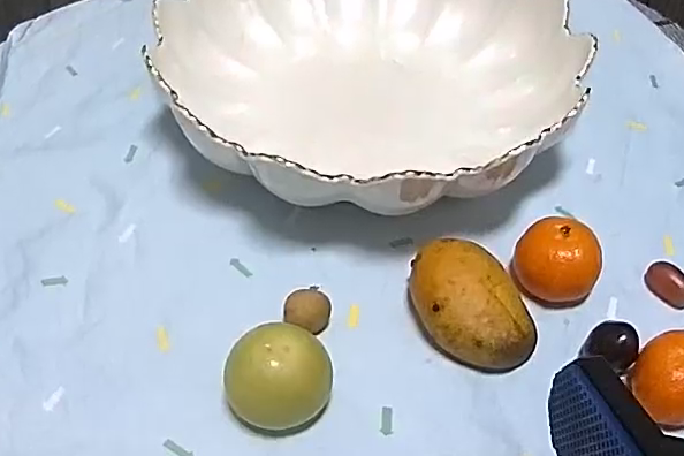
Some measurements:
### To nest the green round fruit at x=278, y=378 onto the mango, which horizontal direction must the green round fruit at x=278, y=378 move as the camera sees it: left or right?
right

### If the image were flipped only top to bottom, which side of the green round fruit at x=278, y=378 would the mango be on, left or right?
right

